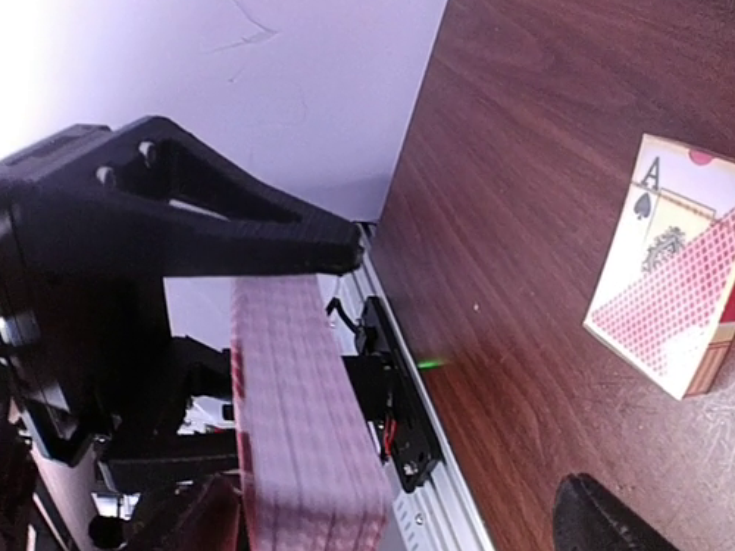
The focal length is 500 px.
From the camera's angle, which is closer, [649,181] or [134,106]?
[649,181]

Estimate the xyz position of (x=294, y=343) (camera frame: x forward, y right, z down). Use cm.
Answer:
(9.3, -1.4, 1.3)

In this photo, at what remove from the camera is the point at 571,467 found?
0.240 meters

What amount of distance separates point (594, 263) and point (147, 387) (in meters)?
0.211

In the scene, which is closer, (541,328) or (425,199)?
(541,328)

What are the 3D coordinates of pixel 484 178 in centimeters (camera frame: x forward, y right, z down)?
(33.9, 8.2, -6.8)

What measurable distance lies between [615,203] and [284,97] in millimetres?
341

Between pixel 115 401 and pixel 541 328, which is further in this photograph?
pixel 541 328

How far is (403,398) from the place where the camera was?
423 mm

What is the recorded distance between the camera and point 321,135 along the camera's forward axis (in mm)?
492

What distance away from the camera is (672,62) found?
7.21 inches

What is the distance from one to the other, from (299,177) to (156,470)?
0.410m

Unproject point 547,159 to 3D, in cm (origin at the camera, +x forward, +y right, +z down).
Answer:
(27.4, 10.6, -6.7)

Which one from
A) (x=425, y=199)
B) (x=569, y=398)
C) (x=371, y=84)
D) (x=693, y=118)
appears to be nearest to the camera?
(x=693, y=118)

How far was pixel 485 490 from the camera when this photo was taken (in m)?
0.314

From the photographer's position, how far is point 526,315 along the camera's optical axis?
288 millimetres

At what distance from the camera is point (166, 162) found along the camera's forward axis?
0.478 ft

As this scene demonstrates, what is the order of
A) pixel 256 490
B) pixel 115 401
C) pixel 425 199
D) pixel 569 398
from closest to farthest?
pixel 256 490, pixel 115 401, pixel 569 398, pixel 425 199

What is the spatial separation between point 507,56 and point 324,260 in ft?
0.871

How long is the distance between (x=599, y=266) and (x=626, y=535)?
7.43 inches

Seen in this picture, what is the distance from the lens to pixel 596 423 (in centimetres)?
22.8

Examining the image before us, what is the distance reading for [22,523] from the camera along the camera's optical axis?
90 mm

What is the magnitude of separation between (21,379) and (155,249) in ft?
0.216
